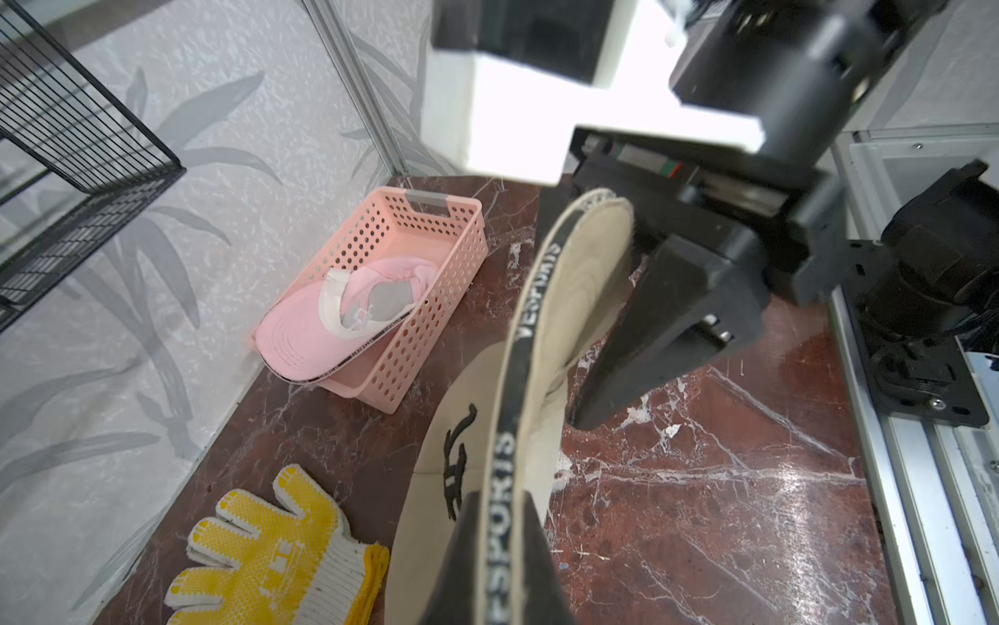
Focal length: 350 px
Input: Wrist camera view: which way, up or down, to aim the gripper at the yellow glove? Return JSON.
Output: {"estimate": "down"}
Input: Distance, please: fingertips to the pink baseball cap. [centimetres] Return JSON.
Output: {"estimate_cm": 42.4}
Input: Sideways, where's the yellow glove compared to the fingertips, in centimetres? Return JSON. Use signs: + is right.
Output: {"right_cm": -20.5}
